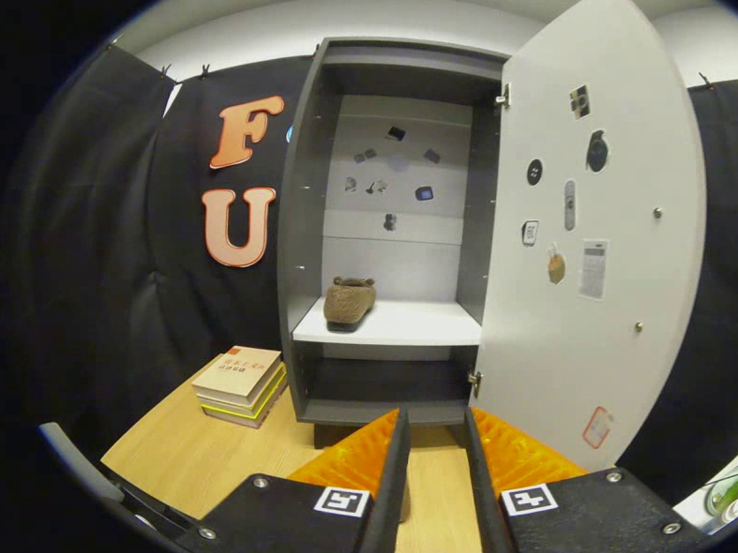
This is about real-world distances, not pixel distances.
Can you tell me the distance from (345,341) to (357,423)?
178 mm

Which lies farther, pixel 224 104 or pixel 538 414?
pixel 224 104

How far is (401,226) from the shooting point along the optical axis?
2.482 ft

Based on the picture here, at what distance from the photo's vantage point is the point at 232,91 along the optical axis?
924mm

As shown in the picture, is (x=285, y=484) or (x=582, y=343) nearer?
(x=285, y=484)

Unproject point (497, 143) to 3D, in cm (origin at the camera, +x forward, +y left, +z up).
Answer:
(51.4, -23.8, 30.5)

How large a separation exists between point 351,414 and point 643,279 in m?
0.527

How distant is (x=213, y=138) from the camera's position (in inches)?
37.42

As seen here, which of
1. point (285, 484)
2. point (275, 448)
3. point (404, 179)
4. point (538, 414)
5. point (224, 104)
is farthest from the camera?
point (224, 104)

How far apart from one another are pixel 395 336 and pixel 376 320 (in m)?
0.095

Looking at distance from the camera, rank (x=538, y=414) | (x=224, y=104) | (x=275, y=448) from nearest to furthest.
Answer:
(x=538, y=414)
(x=275, y=448)
(x=224, y=104)

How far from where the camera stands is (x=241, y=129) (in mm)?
938

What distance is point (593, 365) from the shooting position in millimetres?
215

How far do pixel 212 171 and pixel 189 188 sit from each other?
11.9 centimetres

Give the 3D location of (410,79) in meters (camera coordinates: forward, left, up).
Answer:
(0.535, -0.060, 0.493)

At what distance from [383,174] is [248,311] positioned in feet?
2.290

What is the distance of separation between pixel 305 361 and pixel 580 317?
1.646 ft

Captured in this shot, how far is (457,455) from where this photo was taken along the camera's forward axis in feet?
1.678

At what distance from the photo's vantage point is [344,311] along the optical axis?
19.96 inches

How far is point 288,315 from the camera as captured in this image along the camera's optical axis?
19.39 inches

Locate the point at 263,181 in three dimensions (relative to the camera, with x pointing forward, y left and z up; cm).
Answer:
(95.3, 37.1, 36.1)

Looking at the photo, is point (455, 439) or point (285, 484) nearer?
point (285, 484)

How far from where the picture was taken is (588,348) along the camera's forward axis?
0.226m
